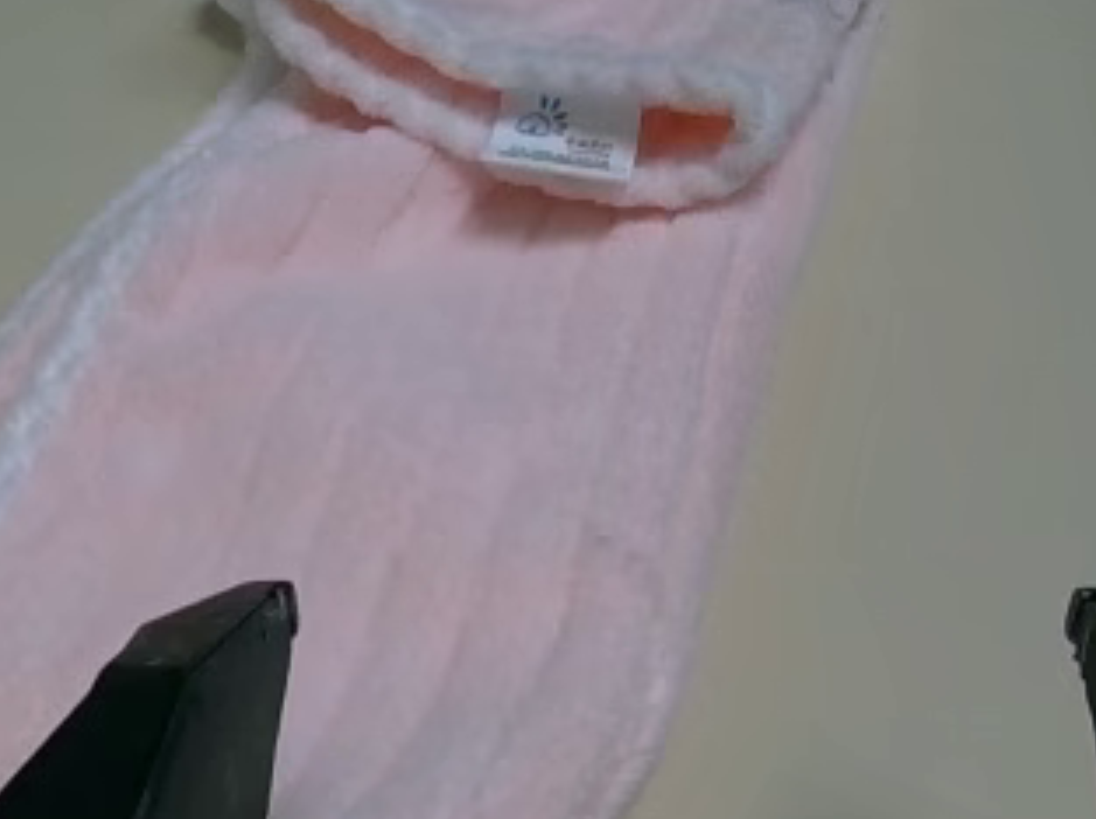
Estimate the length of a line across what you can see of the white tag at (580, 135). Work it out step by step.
Physical span: about 2.5 cm
Endpoints: (495, 124), (634, 142)
Apparent span = sqrt((634 - 495)^2 + (142 - 124)^2) = 140 px
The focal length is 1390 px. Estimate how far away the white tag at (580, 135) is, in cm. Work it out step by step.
Distance = focal length * physical span / apparent span = 1390 * 2.5 / 140 = 24.8 cm
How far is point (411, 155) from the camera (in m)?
0.259
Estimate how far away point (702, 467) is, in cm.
21.9
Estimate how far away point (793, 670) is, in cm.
19.8
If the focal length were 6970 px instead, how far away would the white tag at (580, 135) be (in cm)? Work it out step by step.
Distance = focal length * physical span / apparent span = 6970 * 2.5 / 140 = 124.5 cm
